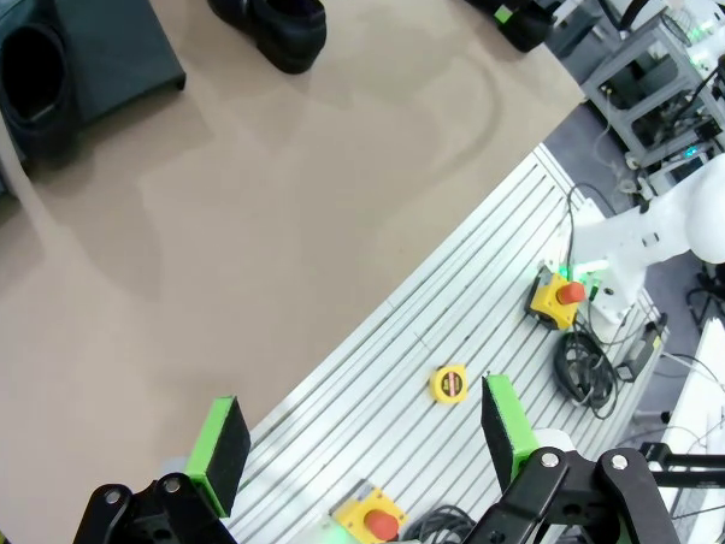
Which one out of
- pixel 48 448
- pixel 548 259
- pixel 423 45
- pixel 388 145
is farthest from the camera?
pixel 548 259

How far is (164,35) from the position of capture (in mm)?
418

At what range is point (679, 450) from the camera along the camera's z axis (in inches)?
27.69

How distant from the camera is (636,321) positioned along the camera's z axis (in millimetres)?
865

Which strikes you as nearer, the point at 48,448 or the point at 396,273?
the point at 48,448

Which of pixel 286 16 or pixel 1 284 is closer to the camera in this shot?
pixel 1 284

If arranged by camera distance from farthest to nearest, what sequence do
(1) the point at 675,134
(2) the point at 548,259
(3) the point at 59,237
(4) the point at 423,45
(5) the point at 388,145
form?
(1) the point at 675,134 → (2) the point at 548,259 → (4) the point at 423,45 → (5) the point at 388,145 → (3) the point at 59,237

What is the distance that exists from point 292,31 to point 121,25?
210 mm

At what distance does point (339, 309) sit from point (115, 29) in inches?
16.78

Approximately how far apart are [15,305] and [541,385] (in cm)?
81.7

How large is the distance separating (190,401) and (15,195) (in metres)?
0.319

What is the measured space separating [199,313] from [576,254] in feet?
2.291

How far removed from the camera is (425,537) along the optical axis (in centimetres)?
58.5

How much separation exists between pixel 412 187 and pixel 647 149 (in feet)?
7.633

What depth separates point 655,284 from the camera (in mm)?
2086

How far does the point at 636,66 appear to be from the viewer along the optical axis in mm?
2184

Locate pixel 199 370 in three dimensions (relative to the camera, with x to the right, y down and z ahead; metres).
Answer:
(-0.171, 0.103, 0.429)

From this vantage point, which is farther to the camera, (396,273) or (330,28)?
(330,28)

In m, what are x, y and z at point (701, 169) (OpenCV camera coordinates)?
(0.555, -0.168, 0.548)

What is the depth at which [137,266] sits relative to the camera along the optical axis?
430mm

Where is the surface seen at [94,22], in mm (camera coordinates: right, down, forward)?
(-308, -289, 377)

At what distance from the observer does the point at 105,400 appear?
386 mm

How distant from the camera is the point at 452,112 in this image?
2.077 ft
